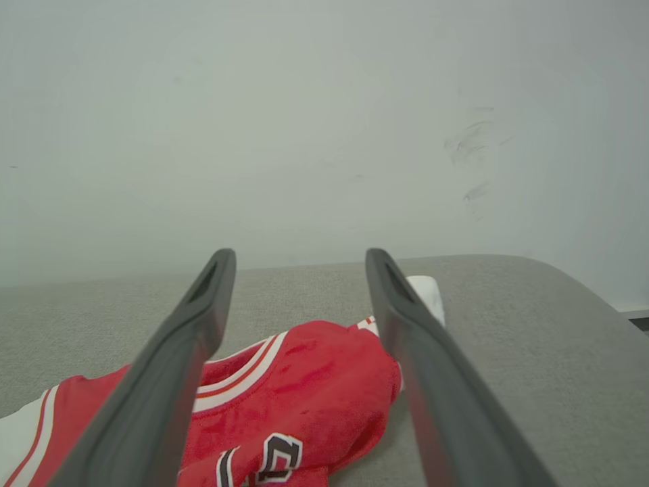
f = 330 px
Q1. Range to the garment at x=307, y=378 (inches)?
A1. The camera is 9.6 inches from the garment at x=307, y=378.

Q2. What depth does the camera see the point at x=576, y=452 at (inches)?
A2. It's about 8.5 inches away.

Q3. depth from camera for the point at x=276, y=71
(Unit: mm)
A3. I'd say 519 millimeters.

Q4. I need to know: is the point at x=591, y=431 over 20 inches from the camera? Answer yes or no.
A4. no

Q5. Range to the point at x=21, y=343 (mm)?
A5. I'd estimate 329 millimeters.

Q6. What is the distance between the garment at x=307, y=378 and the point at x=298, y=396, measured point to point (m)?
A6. It's about 0.014 meters.

